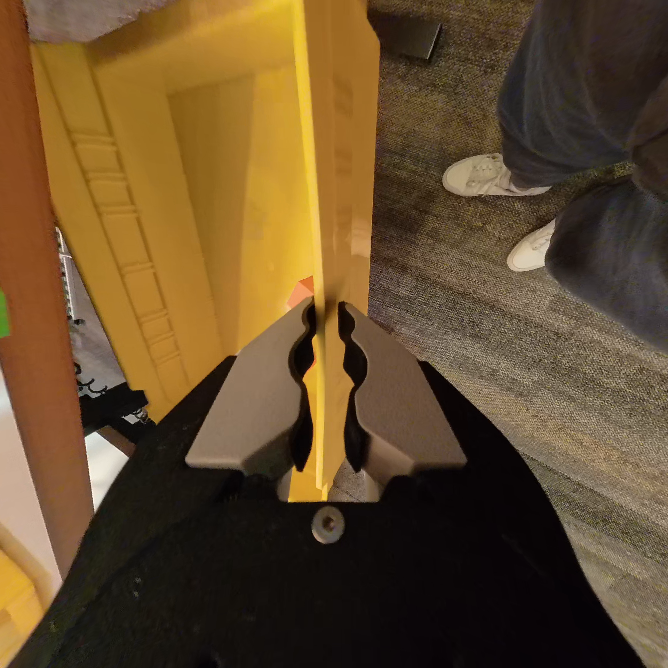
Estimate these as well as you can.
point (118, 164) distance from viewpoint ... 213 millimeters
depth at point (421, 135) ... 866 millimeters
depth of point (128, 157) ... 215 millimeters
